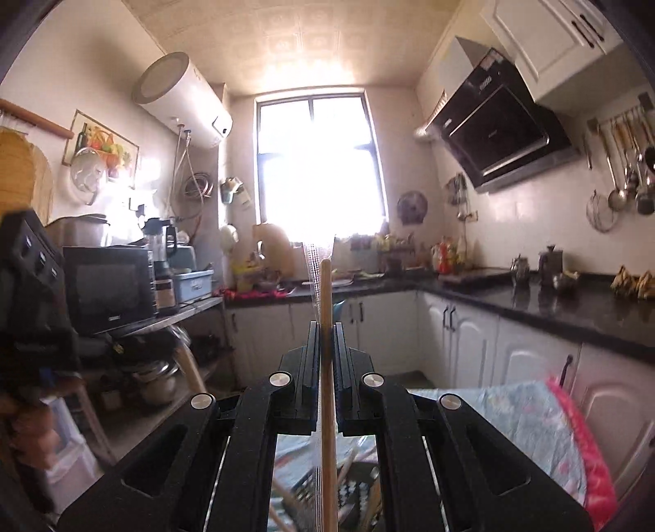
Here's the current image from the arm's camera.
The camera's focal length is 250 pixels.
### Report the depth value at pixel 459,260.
Looks like 1.67 m.

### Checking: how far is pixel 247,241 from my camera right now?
Looks like 2.04 m.

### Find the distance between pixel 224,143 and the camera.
Pixel 224,143 sits about 1.86 m away.

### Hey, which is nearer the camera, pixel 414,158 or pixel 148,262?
Should be pixel 148,262.

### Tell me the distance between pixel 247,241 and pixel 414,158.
Looks like 1.68 m.

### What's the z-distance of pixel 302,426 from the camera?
Roughly 0.07 m from the viewpoint.

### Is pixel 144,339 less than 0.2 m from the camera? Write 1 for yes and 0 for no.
1

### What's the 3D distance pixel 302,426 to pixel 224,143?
The distance is about 2.30 m.

